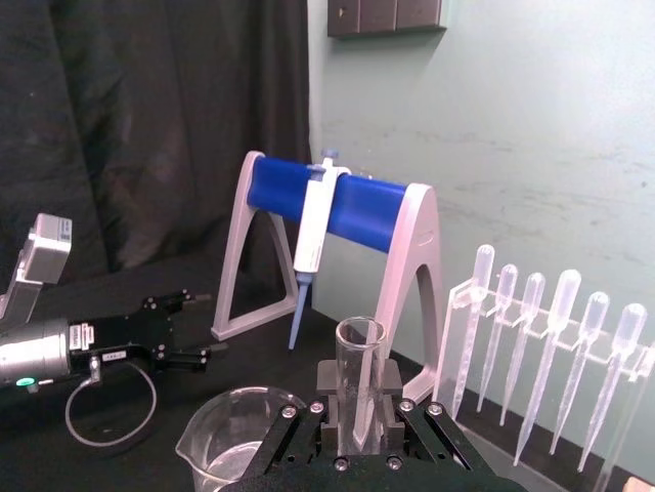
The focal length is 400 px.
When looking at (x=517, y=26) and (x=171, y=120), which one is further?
(x=171, y=120)

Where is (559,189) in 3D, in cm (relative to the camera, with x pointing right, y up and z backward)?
(38.2, 9.5, -65.7)

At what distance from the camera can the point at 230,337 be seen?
0.617 m

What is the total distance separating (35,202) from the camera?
68.9cm

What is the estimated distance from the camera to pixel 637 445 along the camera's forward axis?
0.679 meters

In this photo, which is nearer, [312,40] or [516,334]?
[516,334]

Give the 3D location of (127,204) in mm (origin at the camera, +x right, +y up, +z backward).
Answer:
(-398, 85, -801)

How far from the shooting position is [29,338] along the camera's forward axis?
1.197 feet

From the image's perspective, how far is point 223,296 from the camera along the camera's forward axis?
598mm

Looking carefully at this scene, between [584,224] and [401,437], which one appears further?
[584,224]

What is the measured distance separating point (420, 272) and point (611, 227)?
393mm

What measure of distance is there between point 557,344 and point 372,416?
24.9 centimetres

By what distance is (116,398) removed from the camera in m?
0.484

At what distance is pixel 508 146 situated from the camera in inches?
27.47

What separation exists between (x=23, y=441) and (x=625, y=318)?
57.3 centimetres

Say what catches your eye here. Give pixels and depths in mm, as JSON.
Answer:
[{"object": "test tube", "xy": [359, 373], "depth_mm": 139}]

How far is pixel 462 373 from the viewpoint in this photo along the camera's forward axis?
1.325ft

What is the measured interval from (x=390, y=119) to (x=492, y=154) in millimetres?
232
